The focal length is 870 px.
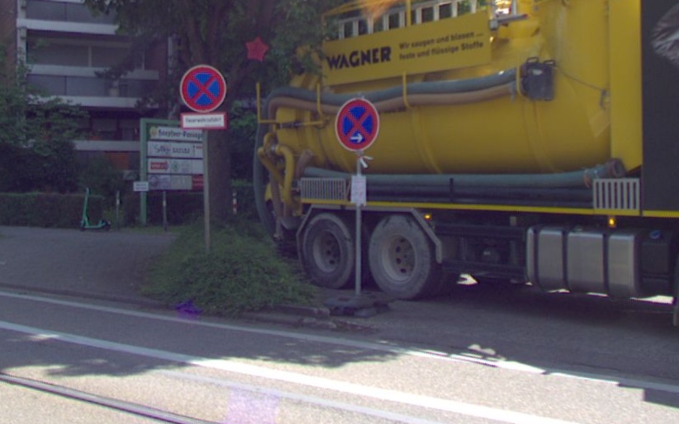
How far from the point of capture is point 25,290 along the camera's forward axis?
12290 millimetres

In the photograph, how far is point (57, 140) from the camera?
89.7ft

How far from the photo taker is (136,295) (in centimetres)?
1120

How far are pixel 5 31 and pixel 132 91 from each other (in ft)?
18.5

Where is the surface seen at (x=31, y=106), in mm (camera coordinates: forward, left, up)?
(27967, 10302, 3430)

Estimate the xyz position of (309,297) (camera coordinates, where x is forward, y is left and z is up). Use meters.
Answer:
(10.31, 0.37, -0.98)

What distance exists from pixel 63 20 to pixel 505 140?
25.3m

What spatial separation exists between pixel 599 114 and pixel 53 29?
2622 centimetres

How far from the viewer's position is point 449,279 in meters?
11.0

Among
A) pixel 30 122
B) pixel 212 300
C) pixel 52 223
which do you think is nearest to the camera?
pixel 212 300

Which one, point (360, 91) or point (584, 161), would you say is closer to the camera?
point (584, 161)

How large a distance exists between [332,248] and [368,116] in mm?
2748

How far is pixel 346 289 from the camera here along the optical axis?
1207 cm

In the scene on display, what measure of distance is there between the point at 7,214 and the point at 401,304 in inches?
708

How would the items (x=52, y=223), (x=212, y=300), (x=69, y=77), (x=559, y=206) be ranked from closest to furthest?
(x=559, y=206), (x=212, y=300), (x=52, y=223), (x=69, y=77)

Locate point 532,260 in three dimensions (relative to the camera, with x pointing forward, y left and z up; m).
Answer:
(10.16, -2.12, -0.51)

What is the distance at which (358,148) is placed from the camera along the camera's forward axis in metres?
10.1

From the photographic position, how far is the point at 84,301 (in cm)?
1116

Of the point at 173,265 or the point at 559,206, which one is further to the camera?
the point at 173,265

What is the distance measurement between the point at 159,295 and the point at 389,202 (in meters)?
3.16

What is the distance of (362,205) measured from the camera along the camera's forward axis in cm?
1153

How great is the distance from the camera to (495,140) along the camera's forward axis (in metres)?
10.4

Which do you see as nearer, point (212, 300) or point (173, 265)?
point (212, 300)
